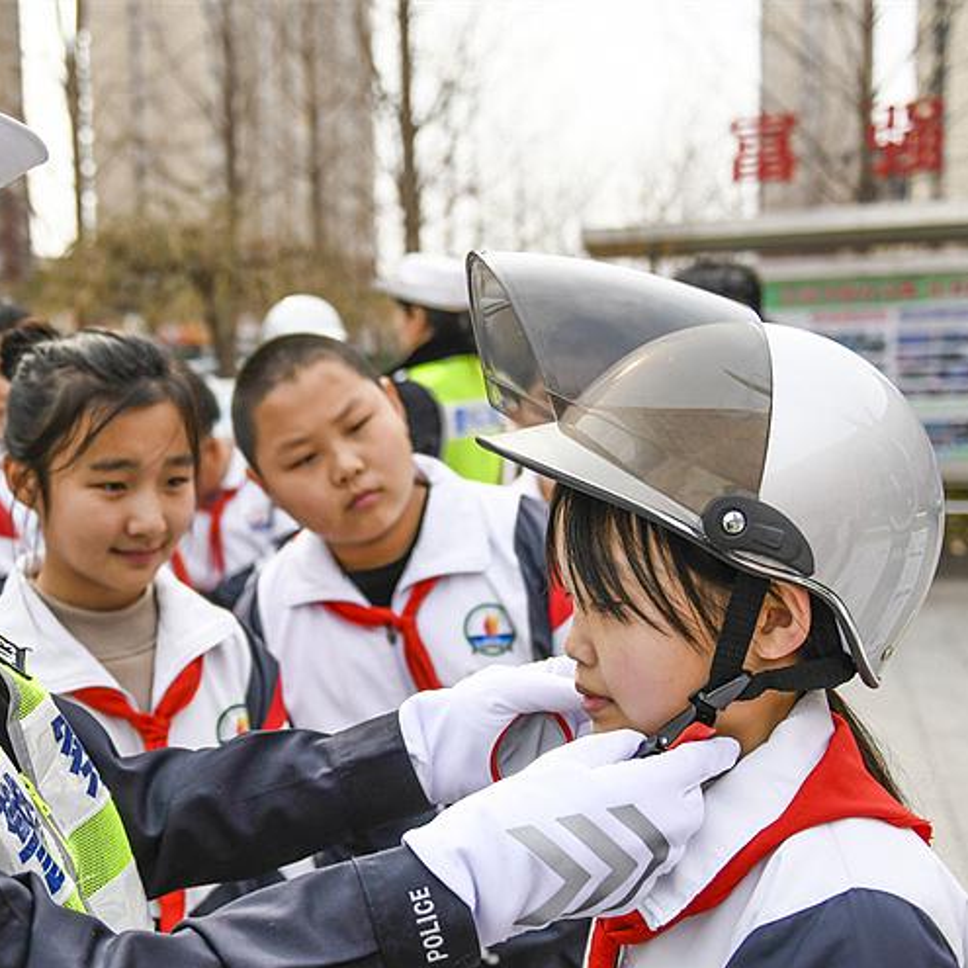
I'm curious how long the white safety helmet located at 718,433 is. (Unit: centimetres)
My estimate is 35 centimeters.
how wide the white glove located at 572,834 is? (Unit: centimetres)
About 10 centimeters, judging by the image.
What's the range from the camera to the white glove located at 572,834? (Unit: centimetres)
Approximately 127 centimeters.
